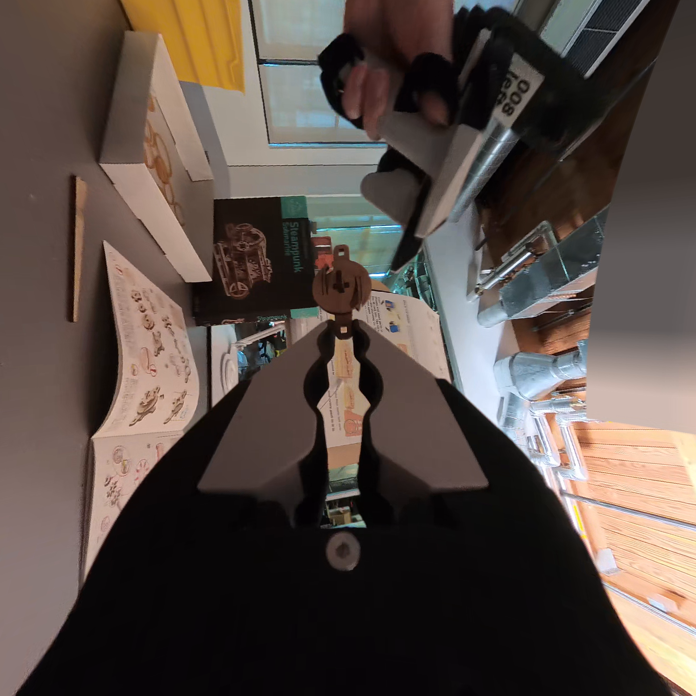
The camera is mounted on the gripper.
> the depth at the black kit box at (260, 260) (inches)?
approximately 16.7 in
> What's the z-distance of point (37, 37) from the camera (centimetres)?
approximately 18.3 cm
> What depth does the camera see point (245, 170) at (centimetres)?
approximately 321.0 cm
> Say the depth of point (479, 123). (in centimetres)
approximately 16.1 cm
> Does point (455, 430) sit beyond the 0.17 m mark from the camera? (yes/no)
no
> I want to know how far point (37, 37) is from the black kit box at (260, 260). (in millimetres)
approximately 259 mm
